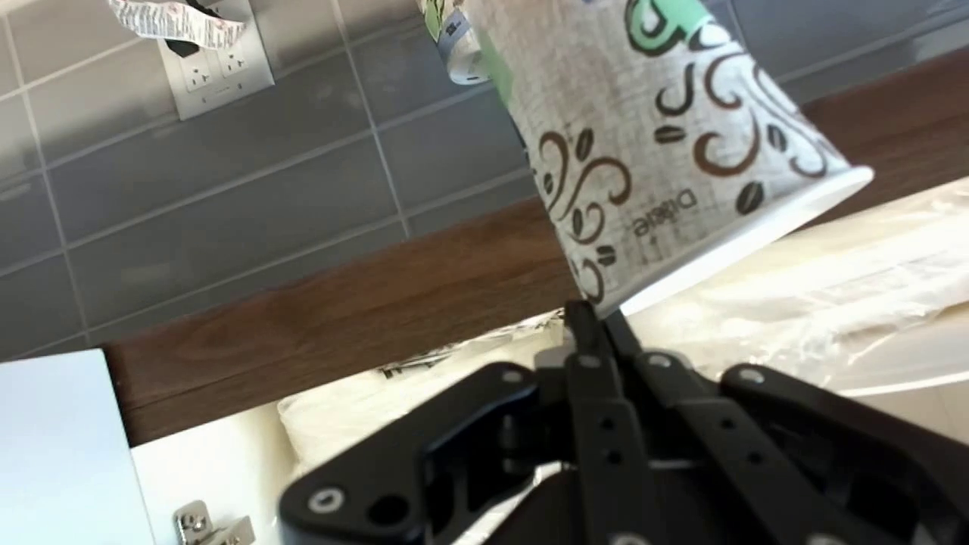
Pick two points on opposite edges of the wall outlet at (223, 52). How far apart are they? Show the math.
Actual size: about 12.2 cm
Opposite edges: (166, 72), (262, 40)
Size in pixels = sqrt((262 - 166)^2 + (72 - 40)^2) = 101 px
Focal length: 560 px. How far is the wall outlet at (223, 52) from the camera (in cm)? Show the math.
Distance = focal length * actual size / size in pixels = 560 * 12.2 / 101 = 67.6 cm
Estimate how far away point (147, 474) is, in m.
0.301
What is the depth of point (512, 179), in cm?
58.8
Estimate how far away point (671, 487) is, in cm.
9.0
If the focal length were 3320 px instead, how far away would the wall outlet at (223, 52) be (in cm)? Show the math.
Distance = focal length * actual size / size in pixels = 3320 * 12.2 / 101 = 401.0 cm
